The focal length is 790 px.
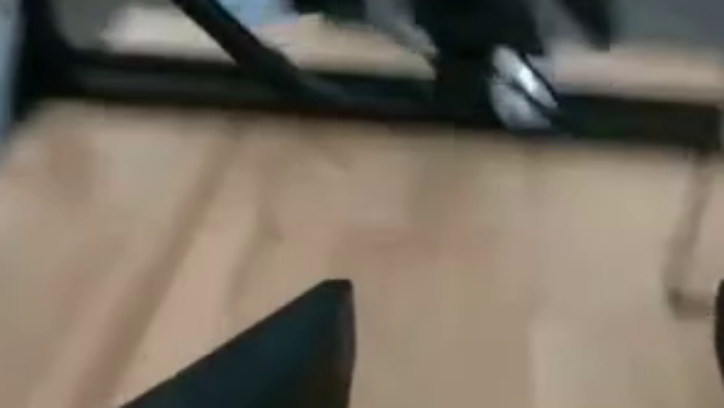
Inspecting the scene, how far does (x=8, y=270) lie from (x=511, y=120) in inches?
15.43

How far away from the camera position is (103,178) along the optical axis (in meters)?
0.626

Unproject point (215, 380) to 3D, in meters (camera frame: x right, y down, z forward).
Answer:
(-0.013, 0.016, 0.076)

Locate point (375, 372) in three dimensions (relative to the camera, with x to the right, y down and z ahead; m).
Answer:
(0.010, 0.099, 0.468)

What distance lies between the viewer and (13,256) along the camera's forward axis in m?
0.557

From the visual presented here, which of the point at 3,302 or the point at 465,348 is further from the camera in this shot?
the point at 3,302

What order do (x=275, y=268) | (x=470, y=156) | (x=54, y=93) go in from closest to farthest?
1. (x=275, y=268)
2. (x=470, y=156)
3. (x=54, y=93)

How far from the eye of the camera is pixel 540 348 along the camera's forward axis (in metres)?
0.478

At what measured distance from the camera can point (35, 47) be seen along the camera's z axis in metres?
0.682

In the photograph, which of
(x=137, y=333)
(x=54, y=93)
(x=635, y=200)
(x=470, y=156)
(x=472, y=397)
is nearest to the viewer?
(x=472, y=397)

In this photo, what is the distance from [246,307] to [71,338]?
0.338 feet

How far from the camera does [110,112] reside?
27.52 inches

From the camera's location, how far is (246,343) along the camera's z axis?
0.281ft

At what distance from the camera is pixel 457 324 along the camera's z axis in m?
0.497

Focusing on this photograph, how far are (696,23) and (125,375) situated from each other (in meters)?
2.677

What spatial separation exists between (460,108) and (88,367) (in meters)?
0.352

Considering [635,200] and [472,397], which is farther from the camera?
[635,200]

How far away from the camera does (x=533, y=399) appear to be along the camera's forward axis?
1.473 feet

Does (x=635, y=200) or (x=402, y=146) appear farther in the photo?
(x=402, y=146)

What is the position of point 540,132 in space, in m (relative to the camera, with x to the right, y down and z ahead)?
(0.155, -0.062, 0.661)

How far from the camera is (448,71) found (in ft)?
2.214

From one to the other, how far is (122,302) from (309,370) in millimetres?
461

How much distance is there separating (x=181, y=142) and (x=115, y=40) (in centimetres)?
17.1
